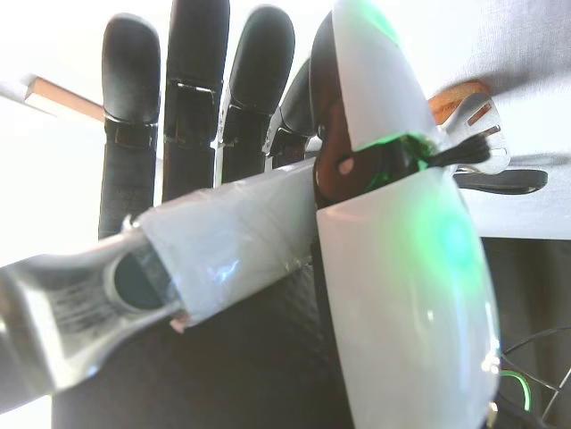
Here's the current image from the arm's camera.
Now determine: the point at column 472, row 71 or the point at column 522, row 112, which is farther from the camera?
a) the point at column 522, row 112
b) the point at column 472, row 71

a

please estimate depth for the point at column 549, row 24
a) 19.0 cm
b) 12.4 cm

b

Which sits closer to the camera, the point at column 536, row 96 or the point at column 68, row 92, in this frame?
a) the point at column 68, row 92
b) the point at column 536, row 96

b

